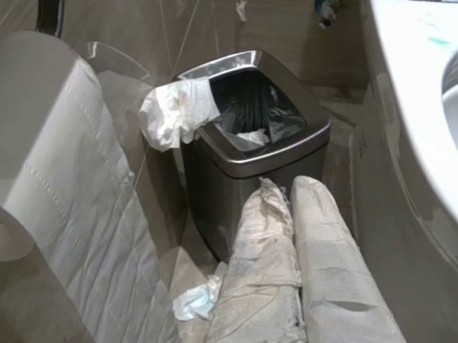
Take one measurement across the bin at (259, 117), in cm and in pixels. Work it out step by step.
True span ≈ 22.9 cm
Edge pixels: (186, 183), (300, 81)
Apparent span = √((300 - 186)² + (183 - 81)²) = 153 px
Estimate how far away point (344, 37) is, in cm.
109.0
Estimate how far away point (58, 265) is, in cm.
25.3
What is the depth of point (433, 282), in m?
0.513
